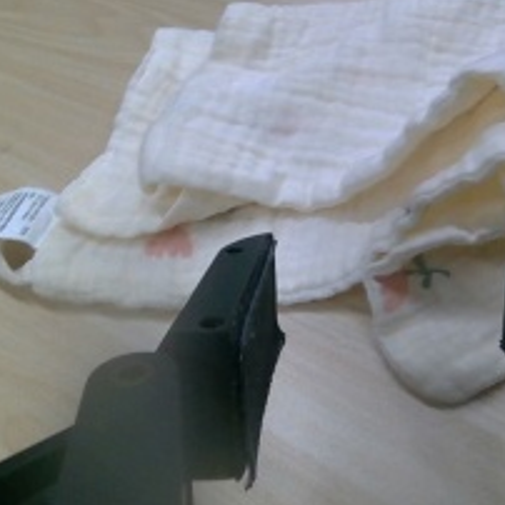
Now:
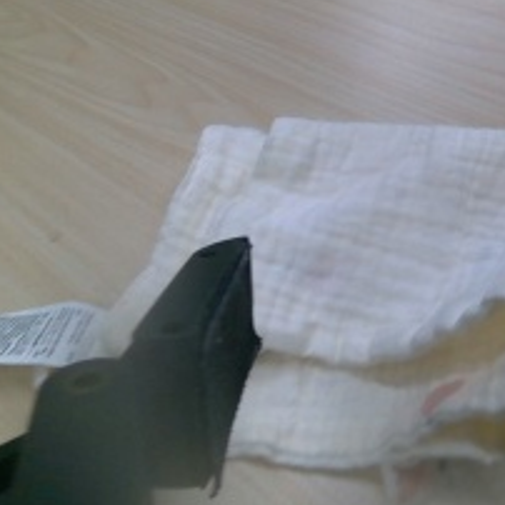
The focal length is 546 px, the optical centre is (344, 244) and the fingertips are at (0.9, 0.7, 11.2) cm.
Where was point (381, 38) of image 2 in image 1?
out of view
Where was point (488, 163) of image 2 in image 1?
[445, 19]
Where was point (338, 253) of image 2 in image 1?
[303, 109]
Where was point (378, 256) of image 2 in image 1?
[344, 109]
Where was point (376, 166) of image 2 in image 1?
[334, 36]
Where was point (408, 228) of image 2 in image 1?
[372, 82]
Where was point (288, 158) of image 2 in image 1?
[245, 36]
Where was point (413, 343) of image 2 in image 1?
[386, 158]
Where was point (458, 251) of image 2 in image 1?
[423, 98]
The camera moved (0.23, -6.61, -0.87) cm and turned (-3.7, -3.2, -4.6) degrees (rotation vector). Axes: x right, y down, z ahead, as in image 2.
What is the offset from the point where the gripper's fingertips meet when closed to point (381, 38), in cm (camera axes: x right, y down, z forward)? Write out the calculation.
Same point in image 1: out of view, so can't triangulate
Depth: about 31.7 cm
Right of the camera = (x - centre x) * depth / focal length = (381 - 344) * 31.7 / 546 = 2.1 cm
Down from the camera = (y - centre y) * depth / focal length = (38 - 244) * 31.7 / 546 = -12.0 cm
Offset = (right, down, depth) - fingertips = (2.1, -12.0, 31.7) - (0.9, 0.7, 11.2) = (1.2, -12.7, 20.5) cm
Between the fingers? no
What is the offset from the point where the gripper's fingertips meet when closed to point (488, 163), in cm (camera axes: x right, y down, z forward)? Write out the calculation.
Same point in image 1: (445, 19)
Lens distortion: small
Corrected for the turn = (445, 19) rotated by (3.7, 3.2, 4.6) degrees = (500, -16)
Parallax in y = -16 - 163 = -179 px
Pixels from centre = -16 - 244 = -260 px
Depth = (focal length * move down - pixels from centre * move ahead) / parallax = (546 * (-6.61) - (-260) * (-0.87)) / (-179) = (-3609.06 - 226.2) / (-179) = -3835.26 / (-179) = 21.4 cm
Right of the camera = (x - centre x) * depth / focal length = (488 - 344) * 21.4 / 546 = 5.6 cm
Down from the camera = (y - centre y) * depth / focal length = (163 - 244) * 21.4 / 546 = -3.2 cm
Offset = (right, down, depth) - fingertips = (5.6, -3.2, 21.4) - (0.9, 0.7, 11.2) = (4.7, -3.9, 10.2) cm
Between the fingers? no
